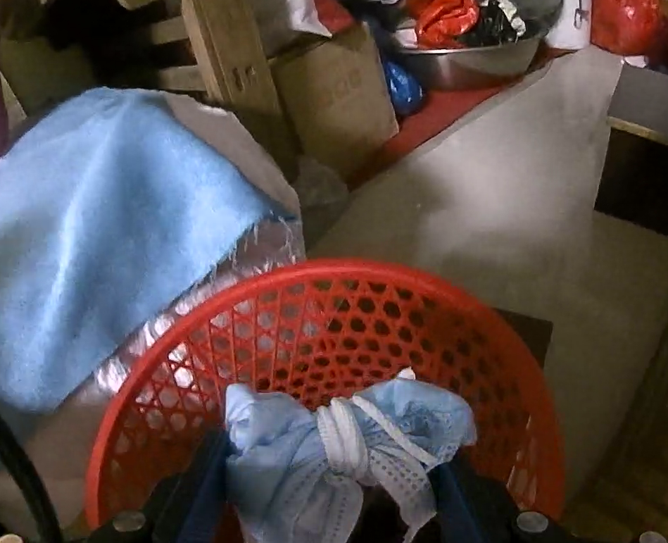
Which is nearer to us in this shot, the spot at pixel x=569, y=70 or the spot at pixel x=479, y=21?
Answer: the spot at pixel x=479, y=21
Which is nearer to us in this shot, the spot at pixel x=241, y=163 or the spot at pixel x=638, y=341?
Answer: the spot at pixel x=241, y=163
Which is nearer to us in this shot, the spot at pixel x=517, y=79 or the spot at pixel x=393, y=482?
Answer: the spot at pixel x=393, y=482
I'm wondering how far the spot at pixel x=479, y=21 is from the spot at pixel x=393, y=482.
Answer: ~47.8 inches
Work out how far the spot at pixel x=638, y=341 is from the spot at pixel x=241, y=163.
Answer: ~23.4 inches
Under 6.5 inches from the camera, the spot at pixel x=210, y=346?
Answer: no
Estimate the real-world distance between the spot at pixel x=569, y=70 and the spot at pixel x=517, y=79.
Answer: ~9.6 inches
